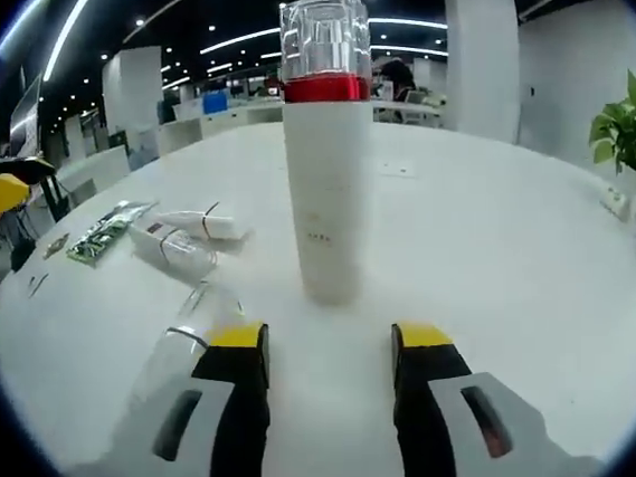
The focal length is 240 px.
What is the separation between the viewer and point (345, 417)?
0.09 meters

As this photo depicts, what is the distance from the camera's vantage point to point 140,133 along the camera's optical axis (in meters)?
3.06

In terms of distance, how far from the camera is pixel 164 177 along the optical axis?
16.57 inches

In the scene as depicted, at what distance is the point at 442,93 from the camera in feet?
12.92

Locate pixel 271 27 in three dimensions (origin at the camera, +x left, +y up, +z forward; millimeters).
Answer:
(1004, 4122, 3188)

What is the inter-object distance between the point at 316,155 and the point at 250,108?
276.9 centimetres

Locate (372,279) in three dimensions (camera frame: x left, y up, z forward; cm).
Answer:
(-3.9, -3.0, 16.7)

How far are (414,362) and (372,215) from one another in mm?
184

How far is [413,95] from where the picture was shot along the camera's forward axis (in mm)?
2695

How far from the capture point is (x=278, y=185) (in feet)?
1.04

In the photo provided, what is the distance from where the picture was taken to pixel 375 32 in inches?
137.43

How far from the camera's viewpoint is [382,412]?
9.0 cm

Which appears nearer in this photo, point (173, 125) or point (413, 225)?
point (413, 225)

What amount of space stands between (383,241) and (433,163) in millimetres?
275

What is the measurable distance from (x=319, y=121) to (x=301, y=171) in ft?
0.08

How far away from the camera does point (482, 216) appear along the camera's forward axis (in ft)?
0.75

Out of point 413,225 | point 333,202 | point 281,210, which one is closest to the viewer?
point 333,202

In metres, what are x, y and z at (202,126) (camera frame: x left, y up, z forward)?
(1.479, 1.384, 2.495)

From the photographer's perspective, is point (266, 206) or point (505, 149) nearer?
point (266, 206)

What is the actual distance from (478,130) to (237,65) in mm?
5021

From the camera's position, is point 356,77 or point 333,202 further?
point 333,202

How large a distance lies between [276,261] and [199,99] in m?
3.29

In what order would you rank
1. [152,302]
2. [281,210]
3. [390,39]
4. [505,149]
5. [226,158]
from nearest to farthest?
1. [152,302]
2. [281,210]
3. [226,158]
4. [505,149]
5. [390,39]
